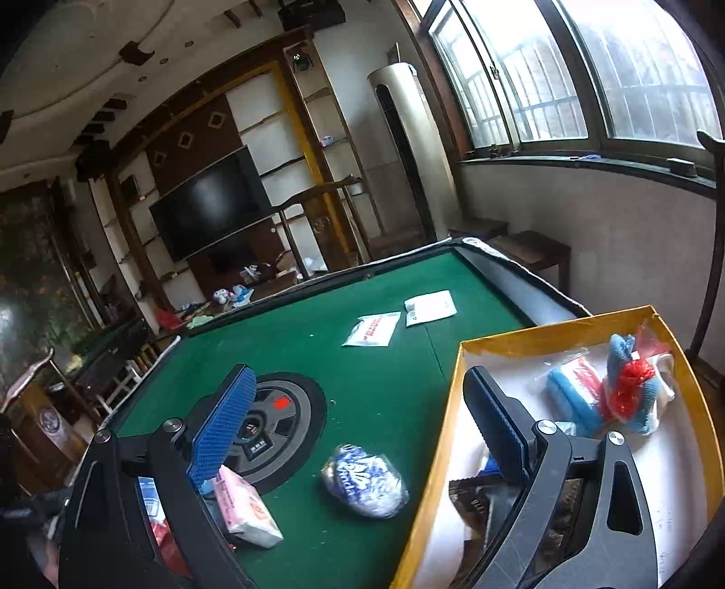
(1) Compare the depth of the blue-white pack at 365,483 and the counter at 385,385. Which is farther?
Solution: The counter is further away.
(2) Quick sanity check: the yellow-rimmed tray at 544,329 more than 10 cm out from the camera? Reply YES or NO.
Solution: YES
(3) Find the distance between the surface at 463,172 and the camera.
Solution: Roughly 193.4 cm.
(4) How far does the counter at 385,385 sit from the blue-white pack at 365,483?
Solution: Just about 14.5 cm.
(5) Relative to the camera, is the surface at 367,367 nearer than the surface at 327,426? Reply YES or NO.
Solution: NO
(6) The surface at 160,420 — depth?
Solution: Roughly 39.7 cm.
(7) How far apart are the surface at 415,92 and the yellow-rimmed tray at 544,329 in real space, point to point?
Solution: My estimate is 214.3 cm.
